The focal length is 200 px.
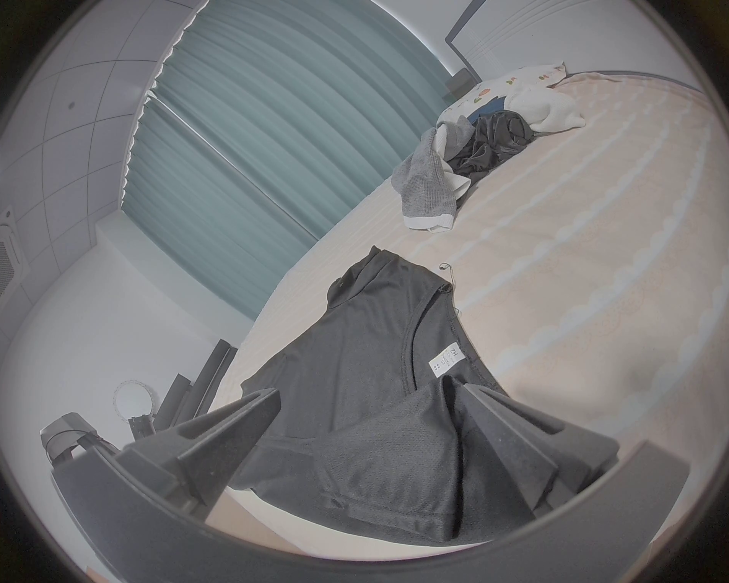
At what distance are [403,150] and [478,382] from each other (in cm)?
163.5

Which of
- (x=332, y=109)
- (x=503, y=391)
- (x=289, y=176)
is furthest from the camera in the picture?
(x=289, y=176)

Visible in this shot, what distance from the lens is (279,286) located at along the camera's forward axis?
139.1cm

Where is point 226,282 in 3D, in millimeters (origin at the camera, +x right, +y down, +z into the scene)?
(-1702, -114, 2146)

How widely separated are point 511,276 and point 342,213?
1.618 m

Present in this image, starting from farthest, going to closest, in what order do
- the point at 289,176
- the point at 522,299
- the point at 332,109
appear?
1. the point at 289,176
2. the point at 332,109
3. the point at 522,299

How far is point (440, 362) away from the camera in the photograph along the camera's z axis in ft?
0.551

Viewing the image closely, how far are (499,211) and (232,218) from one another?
84.30 inches

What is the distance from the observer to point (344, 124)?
1180mm

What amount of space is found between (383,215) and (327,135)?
116.1cm

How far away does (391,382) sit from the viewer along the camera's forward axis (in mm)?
192

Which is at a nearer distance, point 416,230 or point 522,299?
point 522,299

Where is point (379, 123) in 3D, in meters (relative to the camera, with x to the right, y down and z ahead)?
(0.107, -1.221, 1.172)

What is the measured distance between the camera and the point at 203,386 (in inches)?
65.12

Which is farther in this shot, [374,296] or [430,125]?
[430,125]

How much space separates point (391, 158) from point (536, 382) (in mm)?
1635

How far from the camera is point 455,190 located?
0.308 metres

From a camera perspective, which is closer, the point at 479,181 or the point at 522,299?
the point at 522,299

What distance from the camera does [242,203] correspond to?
1567 mm

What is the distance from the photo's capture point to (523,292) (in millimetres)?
148

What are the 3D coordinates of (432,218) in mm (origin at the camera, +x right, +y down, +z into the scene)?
(119, -128, 324)

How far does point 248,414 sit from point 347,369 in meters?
0.201

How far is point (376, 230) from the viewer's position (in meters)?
0.552
